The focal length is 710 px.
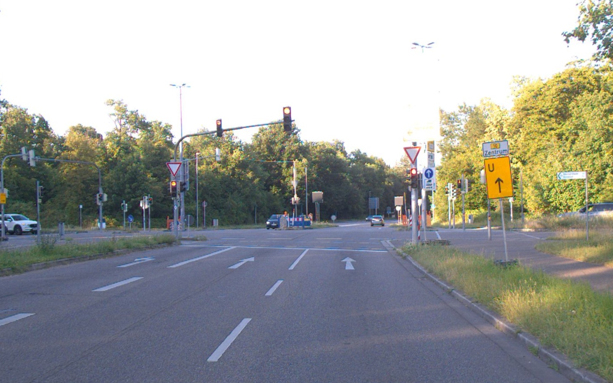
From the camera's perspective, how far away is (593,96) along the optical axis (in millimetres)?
69692

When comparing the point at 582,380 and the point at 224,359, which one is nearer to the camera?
the point at 582,380

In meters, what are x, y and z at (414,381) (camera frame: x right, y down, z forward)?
(0.99, 1.65, 6.42)

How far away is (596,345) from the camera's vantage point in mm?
7175

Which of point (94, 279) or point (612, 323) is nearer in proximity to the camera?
point (612, 323)

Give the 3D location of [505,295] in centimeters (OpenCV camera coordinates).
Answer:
(294, 146, 1037)

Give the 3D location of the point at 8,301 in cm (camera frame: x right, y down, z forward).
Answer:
(-506, 179, 1243)

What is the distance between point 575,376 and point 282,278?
10.5 m

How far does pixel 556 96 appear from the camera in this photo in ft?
243

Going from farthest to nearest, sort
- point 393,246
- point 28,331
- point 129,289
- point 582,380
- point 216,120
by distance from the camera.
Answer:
1. point 216,120
2. point 393,246
3. point 129,289
4. point 28,331
5. point 582,380

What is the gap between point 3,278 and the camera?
662 inches

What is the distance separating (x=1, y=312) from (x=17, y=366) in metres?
4.24

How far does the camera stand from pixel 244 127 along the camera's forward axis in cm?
3591

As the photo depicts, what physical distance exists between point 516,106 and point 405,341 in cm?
7120

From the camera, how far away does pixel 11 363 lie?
734cm

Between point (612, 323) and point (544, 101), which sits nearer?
point (612, 323)

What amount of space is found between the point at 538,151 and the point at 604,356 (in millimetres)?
71559

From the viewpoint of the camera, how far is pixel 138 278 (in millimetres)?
16384

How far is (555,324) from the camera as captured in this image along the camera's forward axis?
27.3ft

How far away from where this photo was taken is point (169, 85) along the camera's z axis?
75123 mm

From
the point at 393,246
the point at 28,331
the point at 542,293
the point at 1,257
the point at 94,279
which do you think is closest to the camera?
the point at 28,331

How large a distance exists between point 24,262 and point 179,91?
58153mm

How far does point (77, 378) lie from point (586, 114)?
65.7 metres
